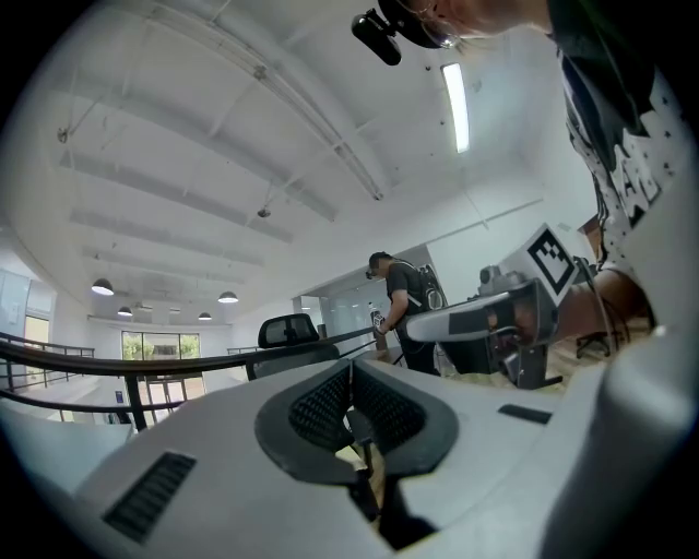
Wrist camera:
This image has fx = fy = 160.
Pixel (341, 169) sits 2.57 m from the camera.
The distance from pixel (328, 188) to pixel (269, 257) is 2.91 m.
Looking at pixel (281, 269) and pixel (381, 211), what sits nearer the lens is pixel (381, 211).
Pixel (209, 282) lies at roughly 4.47 m from the camera.
Taking depth into account, pixel (341, 169) and pixel (381, 211) are 1.10 m apart.
